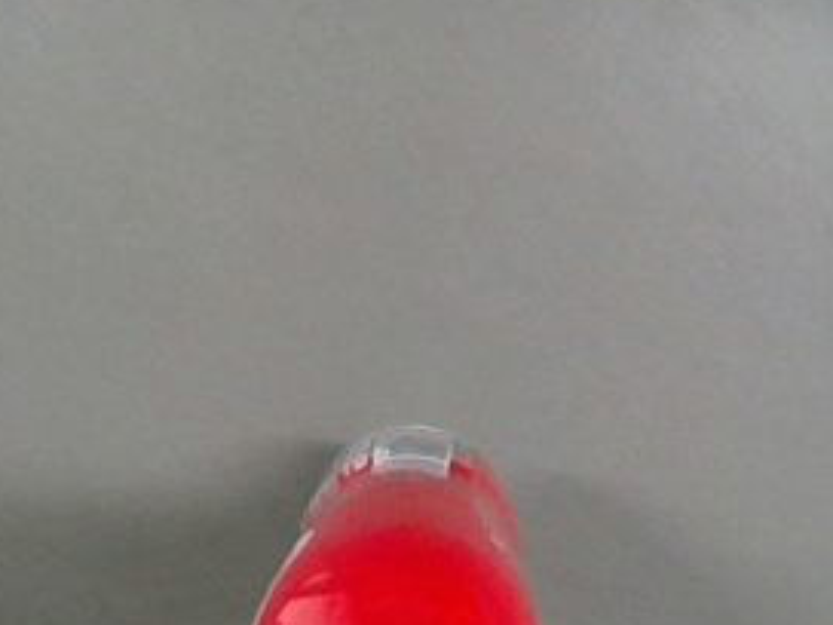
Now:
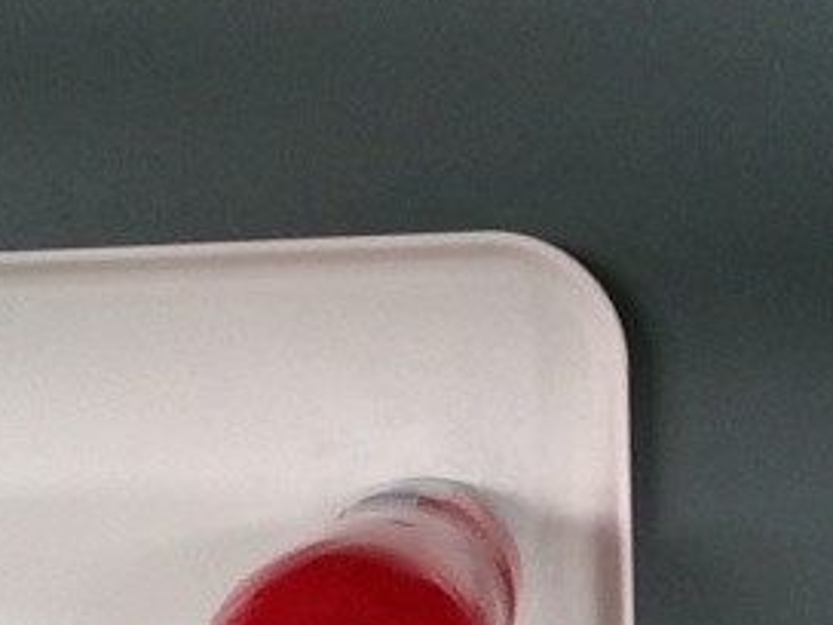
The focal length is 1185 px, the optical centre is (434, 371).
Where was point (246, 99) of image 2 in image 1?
out of view
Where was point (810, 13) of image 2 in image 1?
out of view
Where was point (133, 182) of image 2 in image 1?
out of view
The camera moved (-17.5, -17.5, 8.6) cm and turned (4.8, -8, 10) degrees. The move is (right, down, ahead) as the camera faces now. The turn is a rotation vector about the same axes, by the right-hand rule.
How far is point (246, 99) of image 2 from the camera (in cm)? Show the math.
Match in image 1: out of view, so can't triangulate
Estimated depth: about 31.7 cm
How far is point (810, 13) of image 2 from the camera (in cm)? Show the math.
Match in image 1: out of view, so can't triangulate
Estimated depth: about 29.7 cm
